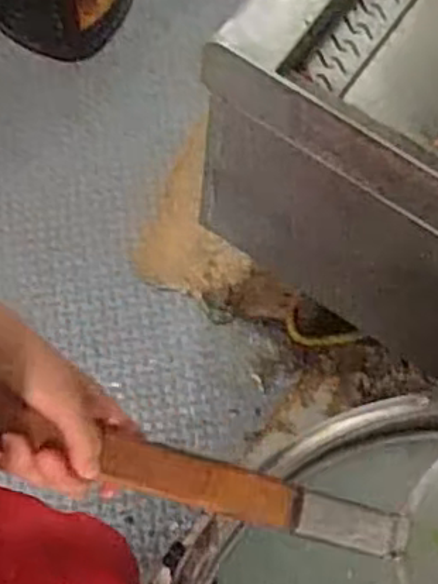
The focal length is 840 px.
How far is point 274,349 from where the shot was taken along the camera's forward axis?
5.182ft

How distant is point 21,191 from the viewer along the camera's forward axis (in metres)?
1.64

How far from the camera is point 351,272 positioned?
40.13 inches

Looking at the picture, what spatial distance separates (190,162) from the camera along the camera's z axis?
170.6 centimetres

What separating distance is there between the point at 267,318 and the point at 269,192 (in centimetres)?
60.6

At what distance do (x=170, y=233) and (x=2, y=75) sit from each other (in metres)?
0.48

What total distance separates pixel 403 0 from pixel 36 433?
24.41 inches

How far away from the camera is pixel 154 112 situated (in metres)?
1.73

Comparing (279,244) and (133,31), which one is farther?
(133,31)

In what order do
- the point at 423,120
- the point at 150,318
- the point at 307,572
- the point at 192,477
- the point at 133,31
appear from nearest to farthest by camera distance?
1. the point at 192,477
2. the point at 307,572
3. the point at 423,120
4. the point at 150,318
5. the point at 133,31

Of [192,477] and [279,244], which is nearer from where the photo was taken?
[192,477]

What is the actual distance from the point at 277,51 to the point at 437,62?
18.0cm

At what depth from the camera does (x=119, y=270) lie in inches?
63.33

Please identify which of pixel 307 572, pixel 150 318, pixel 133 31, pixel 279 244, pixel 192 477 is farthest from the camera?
pixel 133 31

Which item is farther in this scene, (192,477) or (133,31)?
(133,31)

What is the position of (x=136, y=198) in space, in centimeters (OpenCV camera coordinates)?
(-16.6, -18.7, 167.1)

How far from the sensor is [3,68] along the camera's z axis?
1708mm

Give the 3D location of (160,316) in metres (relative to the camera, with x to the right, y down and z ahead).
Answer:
(-0.112, 0.047, 1.573)

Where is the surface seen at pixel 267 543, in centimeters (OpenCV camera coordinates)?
(4.6, 24.0, 79.1)

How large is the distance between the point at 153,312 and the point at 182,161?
329 millimetres

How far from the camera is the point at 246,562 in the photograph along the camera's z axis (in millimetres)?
789

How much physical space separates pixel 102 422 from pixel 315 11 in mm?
488

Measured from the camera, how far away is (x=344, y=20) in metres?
0.88
